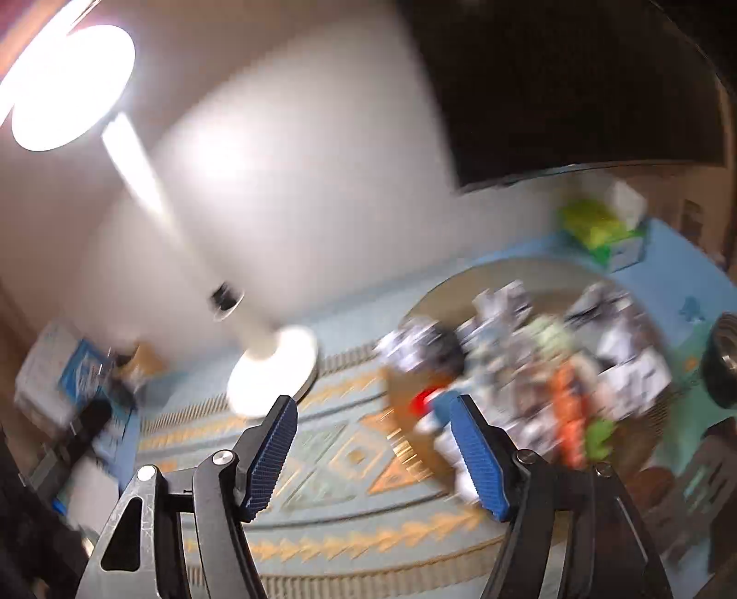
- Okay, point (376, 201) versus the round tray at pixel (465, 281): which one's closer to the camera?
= round tray at pixel (465, 281)
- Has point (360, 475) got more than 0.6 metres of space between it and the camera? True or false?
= False.
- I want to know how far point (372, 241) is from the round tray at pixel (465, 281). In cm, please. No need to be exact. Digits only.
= 16
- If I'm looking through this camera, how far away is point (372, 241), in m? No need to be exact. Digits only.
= 0.40
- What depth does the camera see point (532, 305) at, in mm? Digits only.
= 276
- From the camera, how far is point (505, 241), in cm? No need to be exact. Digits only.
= 43
